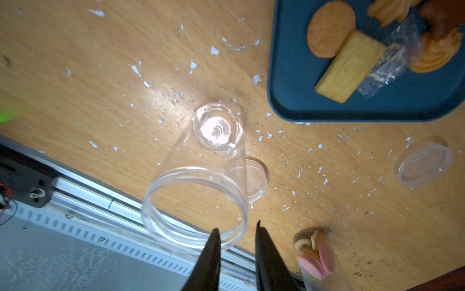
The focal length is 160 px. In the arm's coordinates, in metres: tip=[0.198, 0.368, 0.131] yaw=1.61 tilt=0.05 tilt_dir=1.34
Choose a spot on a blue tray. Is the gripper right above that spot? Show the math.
Blue tray: pixel (289, 75)
Spot straight below the gripper: (232, 139)
Error right in the image ≈ 0.060 m
Error up in the image ≈ 0.071 m
Image right, in the arm's axes = (cos(yaw), sin(yaw)) = (cos(1.61), sin(1.61)) = (-0.039, 0.999)
Image up, in the arm's axes = (-sin(yaw), cos(yaw)) = (-0.999, -0.039)
Move = error right × image right + error up × image up = 0.060 × (-0.039, 0.999) + 0.071 × (-0.999, -0.039) = (-0.073, 0.057) m
Goal = tip + move = (0.198, 0.368) + (-0.073, 0.057) = (0.125, 0.425) m
Length of the move = √((-0.073)² + 0.057²) = 0.093 m
Lined up (within 0.02 m)? 0.093 ≥ 0.02, so no
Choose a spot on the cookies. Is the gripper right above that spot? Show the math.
Cookies: pixel (350, 65)
Spot straight below the gripper: (232, 139)
Error right in the image ≈ 0.113 m
Error up in the image ≈ 0.081 m
Image right, in the arm's axes = (cos(yaw), sin(yaw)) = (cos(1.61), sin(1.61)) = (-0.039, 0.999)
Image up, in the arm's axes = (-sin(yaw), cos(yaw)) = (-0.999, -0.039)
Move = error right × image right + error up × image up = 0.113 × (-0.039, 0.999) + 0.081 × (-0.999, -0.039) = (-0.085, 0.110) m
Goal = tip + move = (0.198, 0.368) + (-0.085, 0.110) = (0.113, 0.478) m
Length of the move = √((-0.085)² + 0.110²) = 0.139 m
Lined up (within 0.02 m)? 0.139 ≥ 0.02, so no
